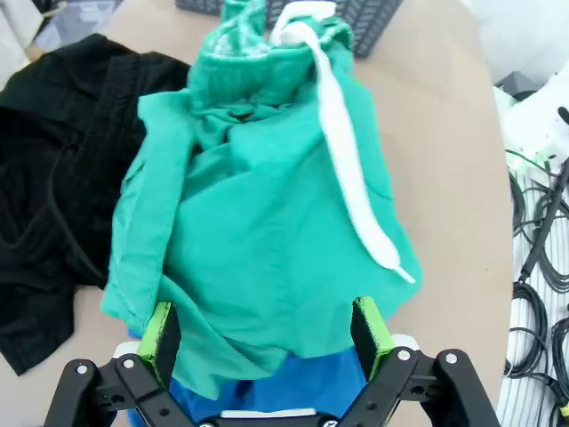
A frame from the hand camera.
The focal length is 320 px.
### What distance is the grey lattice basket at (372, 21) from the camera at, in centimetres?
Estimated at 31.8 centimetres.

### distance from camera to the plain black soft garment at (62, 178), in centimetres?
Estimated at 19.5 centimetres.

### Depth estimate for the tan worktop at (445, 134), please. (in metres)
The depth is 0.370 metres.

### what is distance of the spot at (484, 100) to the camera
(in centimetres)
The spot at (484, 100) sits about 41.4 centimetres away.

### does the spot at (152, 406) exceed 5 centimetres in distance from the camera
Yep.

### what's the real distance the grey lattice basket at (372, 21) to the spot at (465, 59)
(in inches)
About 9.4 inches apart.

